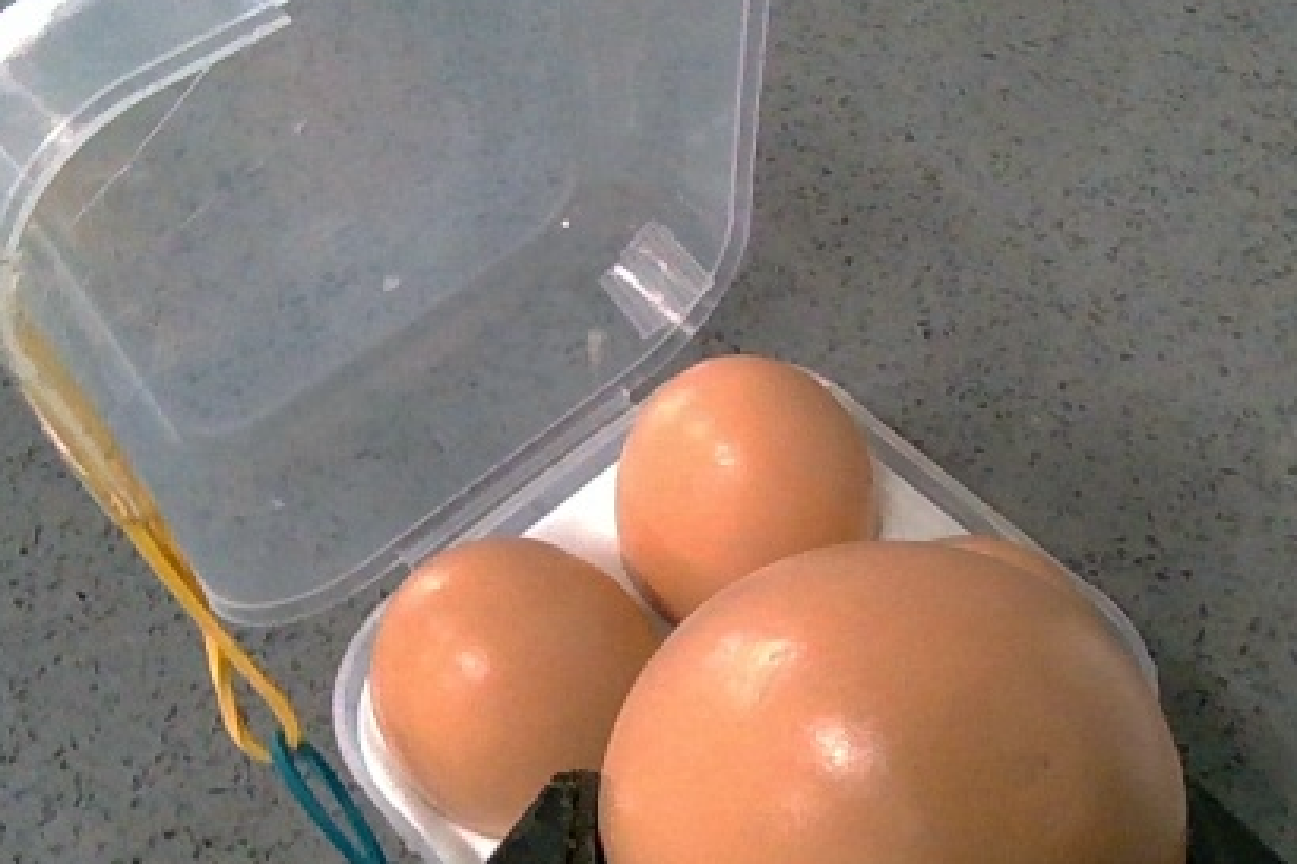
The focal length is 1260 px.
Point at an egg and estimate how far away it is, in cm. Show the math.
Pixel: (890, 783)
Edge pixels: (602, 826), (1184, 826)
Size in the image = 1184 − 602 = 582 px
Physical size ≈ 4.0 cm
Depth = focal length × physical size ÷ size in the image = 1260 × 4.0 ÷ 582 = 8.7 cm
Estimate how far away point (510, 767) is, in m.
0.169
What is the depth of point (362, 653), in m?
0.189
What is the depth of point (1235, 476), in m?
0.253
